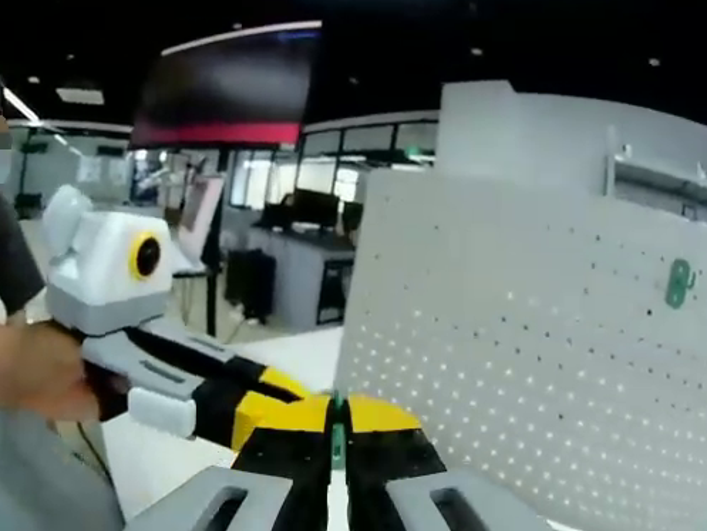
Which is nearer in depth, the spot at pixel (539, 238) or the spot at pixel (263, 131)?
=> The spot at pixel (539, 238)
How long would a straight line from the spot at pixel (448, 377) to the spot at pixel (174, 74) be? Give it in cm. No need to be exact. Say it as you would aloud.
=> Ninety-eight centimetres
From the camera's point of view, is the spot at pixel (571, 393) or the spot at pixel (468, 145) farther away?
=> The spot at pixel (468, 145)
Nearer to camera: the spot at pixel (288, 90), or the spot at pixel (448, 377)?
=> The spot at pixel (448, 377)
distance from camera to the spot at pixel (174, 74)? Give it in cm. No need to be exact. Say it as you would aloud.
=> Sixty-three centimetres
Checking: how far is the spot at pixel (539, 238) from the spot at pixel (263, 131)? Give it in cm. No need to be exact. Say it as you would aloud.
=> Fifty-eight centimetres
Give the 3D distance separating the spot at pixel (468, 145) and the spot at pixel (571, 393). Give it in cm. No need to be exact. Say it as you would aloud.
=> Two hundred eighty-five centimetres
